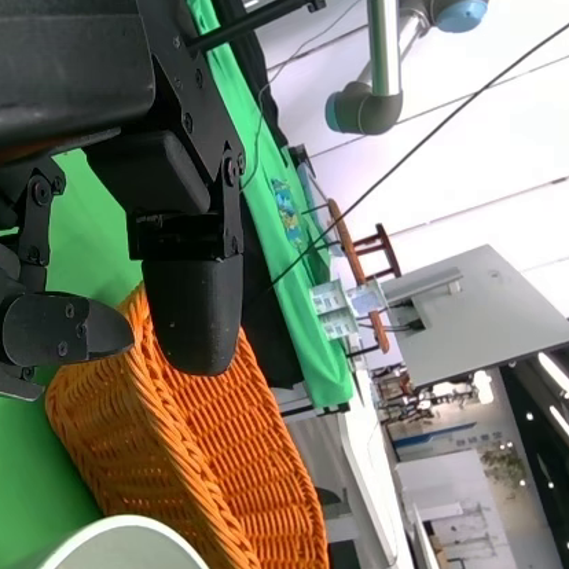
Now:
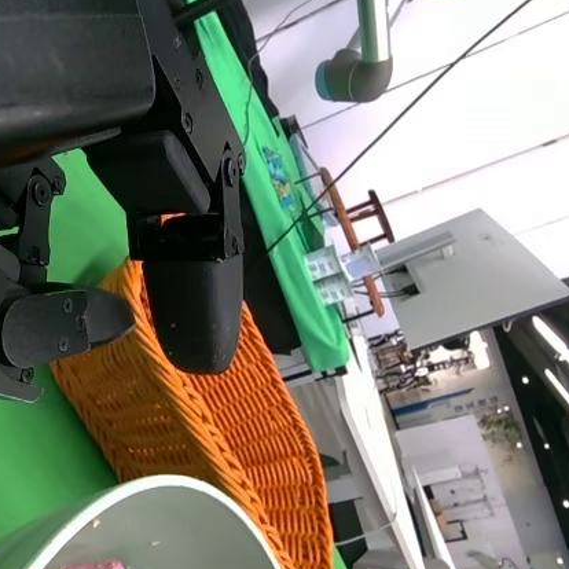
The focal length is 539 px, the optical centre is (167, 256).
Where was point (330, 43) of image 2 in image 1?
[341, 75]
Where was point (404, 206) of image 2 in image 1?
[411, 239]
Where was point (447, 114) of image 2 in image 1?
[456, 149]
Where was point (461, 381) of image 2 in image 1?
[463, 415]
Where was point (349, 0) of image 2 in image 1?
[361, 34]
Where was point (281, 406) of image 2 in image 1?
[282, 451]
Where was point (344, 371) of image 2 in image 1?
[346, 408]
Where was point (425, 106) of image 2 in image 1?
[434, 140]
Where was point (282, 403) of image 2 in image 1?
[283, 448]
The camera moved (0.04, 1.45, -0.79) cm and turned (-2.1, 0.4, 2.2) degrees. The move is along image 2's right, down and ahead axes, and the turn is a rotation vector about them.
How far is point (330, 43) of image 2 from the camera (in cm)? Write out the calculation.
Match in image 1: (341, 75)
Lens distortion: small
With the camera's turn undone = (341, 75) rotated by (2.1, -0.4, -2.2) degrees = (332, 47)
Parallax in y = 47 − 43 = 4 px, too small to triangulate
Depth ≈ 177.7 cm
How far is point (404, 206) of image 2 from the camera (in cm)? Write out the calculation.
Match in image 1: (411, 239)
Lens distortion: small
With the camera's turn undone = (411, 239) rotated by (2.1, -0.4, -2.2) degrees = (406, 210)
Parallax in y = 210 − 206 = 4 px, too small to triangulate
Depth ≈ 194.6 cm
